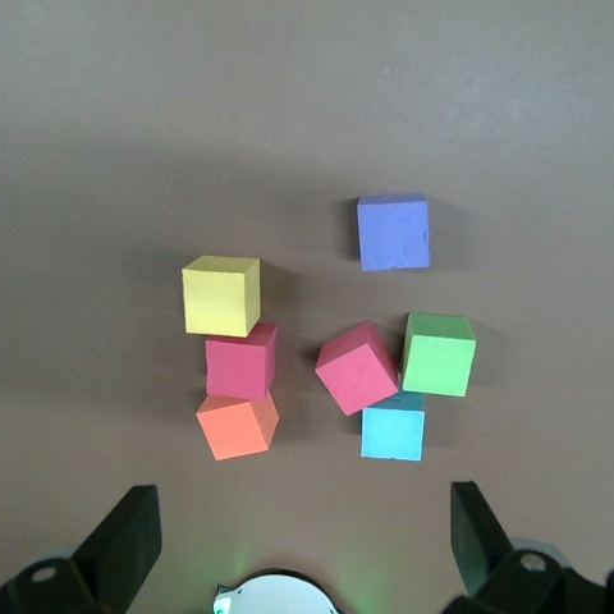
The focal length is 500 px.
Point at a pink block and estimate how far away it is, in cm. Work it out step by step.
Pixel: (354, 365)
Opposite edges: (339, 335), (374, 402)
Size in pixels = √((374 - 339)² + (402 - 335)²) = 76 px
Real size ≈ 7.7 cm
Depth = focal length · real size / size in pixels = 500 · 7.7 / 76 = 50.7 cm
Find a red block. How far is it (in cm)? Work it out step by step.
Pixel: (238, 427)
Opposite edges: (202, 428), (275, 426)
Size in pixels = √((275 - 202)² + (428 - 426)²) = 73 px
Real size ≈ 7.6 cm
Depth = focal length · real size / size in pixels = 500 · 7.6 / 73 = 52.1 cm
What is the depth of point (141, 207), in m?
0.496
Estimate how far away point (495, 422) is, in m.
0.543
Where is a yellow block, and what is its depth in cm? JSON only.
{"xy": [221, 287], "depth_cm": 45.4}
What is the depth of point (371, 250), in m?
0.433
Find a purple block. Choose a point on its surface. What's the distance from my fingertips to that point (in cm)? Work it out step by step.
Where the fingertips would meet: pixel (306, 489), depth ≈ 16.4 cm
Purple block: pixel (394, 227), depth ≈ 42.4 cm
Ahead = object depth - fingertip depth = 42.4 - 16.4 = 26.0 cm
Right of the fingertips ≈ 5.8 cm
Down from the fingertips ≈ -13.0 cm
Distance = √(ahead² + right² + down²) = √(26.0² + 5.8² + (-13.0)²) = 29.6 cm
